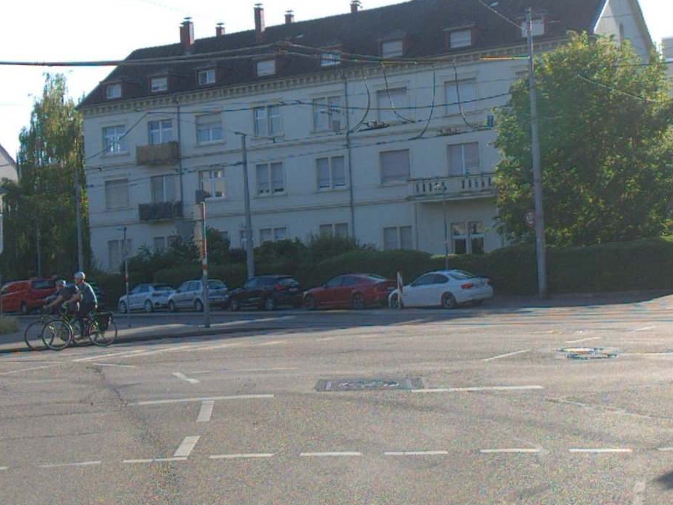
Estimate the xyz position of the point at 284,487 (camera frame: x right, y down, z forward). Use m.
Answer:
(-0.35, 1.51, 7.96)

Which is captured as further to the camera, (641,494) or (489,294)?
(489,294)

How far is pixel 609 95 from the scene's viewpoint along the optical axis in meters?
48.6

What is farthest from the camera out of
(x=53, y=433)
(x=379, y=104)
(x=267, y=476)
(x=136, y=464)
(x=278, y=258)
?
(x=379, y=104)

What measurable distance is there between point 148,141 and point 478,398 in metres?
69.0

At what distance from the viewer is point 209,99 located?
76995mm

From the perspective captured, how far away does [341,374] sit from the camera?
15242 millimetres

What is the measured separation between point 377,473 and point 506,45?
60117 millimetres

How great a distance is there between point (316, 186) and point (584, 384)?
60188 mm

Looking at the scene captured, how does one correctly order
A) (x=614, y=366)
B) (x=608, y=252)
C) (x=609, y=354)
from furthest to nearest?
(x=608, y=252) > (x=609, y=354) > (x=614, y=366)

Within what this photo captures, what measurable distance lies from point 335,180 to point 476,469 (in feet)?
211

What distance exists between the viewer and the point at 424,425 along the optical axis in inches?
422

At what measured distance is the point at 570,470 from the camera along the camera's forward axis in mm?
8344

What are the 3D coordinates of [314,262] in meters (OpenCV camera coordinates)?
(-1.02, 0.46, 56.11)

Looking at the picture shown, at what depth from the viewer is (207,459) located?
912cm

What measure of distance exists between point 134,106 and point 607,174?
3709cm

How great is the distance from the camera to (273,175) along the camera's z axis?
74833 mm

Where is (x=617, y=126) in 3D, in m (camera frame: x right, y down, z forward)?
(11.54, -4.94, 48.33)

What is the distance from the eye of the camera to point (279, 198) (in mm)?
74375

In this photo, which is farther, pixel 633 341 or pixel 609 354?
pixel 633 341

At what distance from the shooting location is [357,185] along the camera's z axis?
71655mm

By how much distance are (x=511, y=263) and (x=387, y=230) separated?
24.8m

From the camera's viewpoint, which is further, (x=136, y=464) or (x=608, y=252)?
(x=608, y=252)
